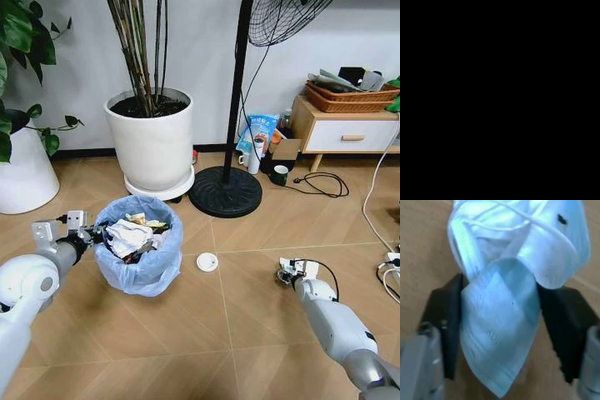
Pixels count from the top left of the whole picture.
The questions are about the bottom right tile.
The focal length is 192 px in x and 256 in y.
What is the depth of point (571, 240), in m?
0.134
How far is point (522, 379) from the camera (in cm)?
13.7
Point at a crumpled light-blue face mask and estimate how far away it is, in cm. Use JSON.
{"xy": [511, 242], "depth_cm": 13.4}
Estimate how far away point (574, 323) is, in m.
0.088
